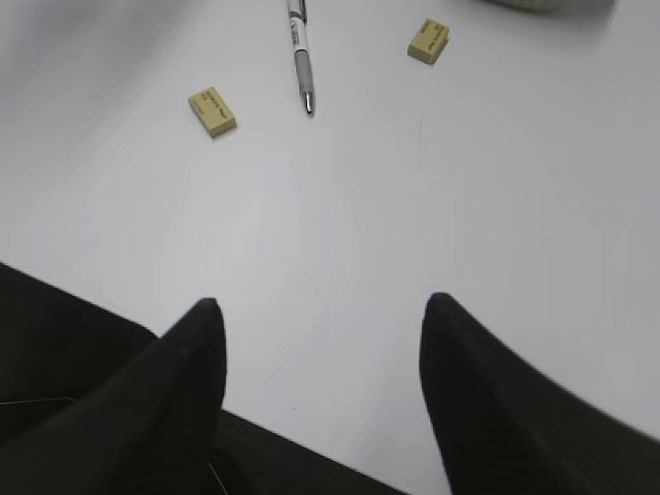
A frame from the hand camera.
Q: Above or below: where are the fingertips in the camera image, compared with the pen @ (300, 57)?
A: Below.
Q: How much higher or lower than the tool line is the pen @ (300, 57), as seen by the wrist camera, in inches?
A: Up: 1.3 inches.
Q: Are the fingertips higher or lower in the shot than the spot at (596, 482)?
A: Higher.
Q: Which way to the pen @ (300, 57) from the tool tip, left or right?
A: Left.
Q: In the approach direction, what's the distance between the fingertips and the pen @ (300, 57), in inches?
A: 12.1 inches.
